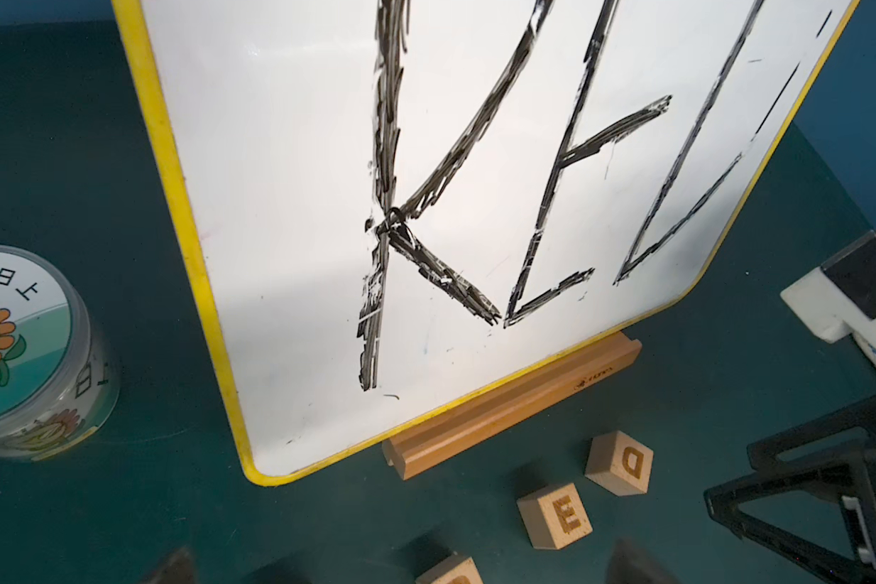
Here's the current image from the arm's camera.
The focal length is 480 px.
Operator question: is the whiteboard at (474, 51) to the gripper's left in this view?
no
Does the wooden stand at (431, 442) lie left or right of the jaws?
right
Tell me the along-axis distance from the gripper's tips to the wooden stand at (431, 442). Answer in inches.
5.5
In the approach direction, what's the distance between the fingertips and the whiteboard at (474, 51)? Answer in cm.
10.8
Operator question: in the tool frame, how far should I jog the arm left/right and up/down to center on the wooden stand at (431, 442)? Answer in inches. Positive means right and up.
[0.8, -4.3]
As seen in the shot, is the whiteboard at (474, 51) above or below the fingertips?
above
